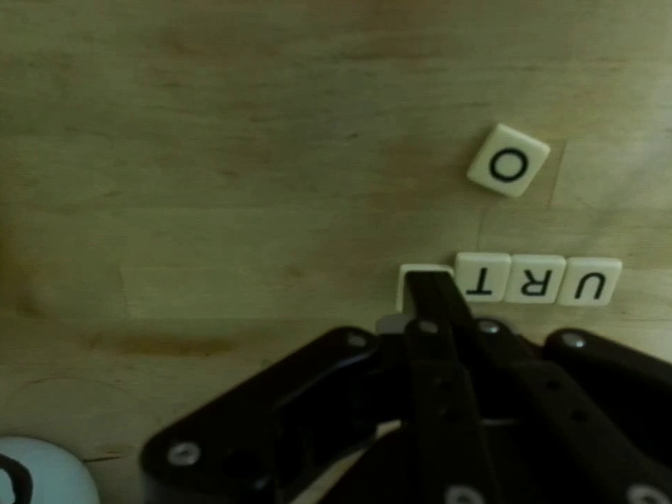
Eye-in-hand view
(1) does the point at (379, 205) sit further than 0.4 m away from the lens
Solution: no
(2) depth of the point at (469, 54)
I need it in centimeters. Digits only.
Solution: 14.3
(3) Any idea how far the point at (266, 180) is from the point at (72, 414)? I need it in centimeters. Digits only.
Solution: 14.0
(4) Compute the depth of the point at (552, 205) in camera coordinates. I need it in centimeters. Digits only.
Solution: 16.8
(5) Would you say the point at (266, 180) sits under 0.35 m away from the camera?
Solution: yes
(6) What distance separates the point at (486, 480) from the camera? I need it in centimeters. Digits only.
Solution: 7.1
